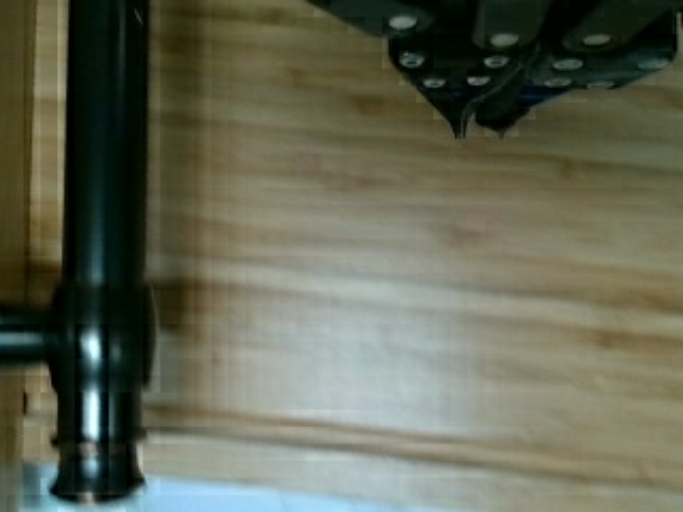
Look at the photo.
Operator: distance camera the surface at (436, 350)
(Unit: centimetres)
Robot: It's roughly 23.8 centimetres from the lens.
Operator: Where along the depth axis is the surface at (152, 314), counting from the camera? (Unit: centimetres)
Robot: Looks like 18.7 centimetres.
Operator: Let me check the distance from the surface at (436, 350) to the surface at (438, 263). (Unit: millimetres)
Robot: Best guess: 32 millimetres.
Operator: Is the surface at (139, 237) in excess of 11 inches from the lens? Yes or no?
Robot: No.
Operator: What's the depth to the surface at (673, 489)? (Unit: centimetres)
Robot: Its depth is about 23.2 centimetres.
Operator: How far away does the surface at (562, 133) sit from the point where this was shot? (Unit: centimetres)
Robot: It's 24.1 centimetres away.
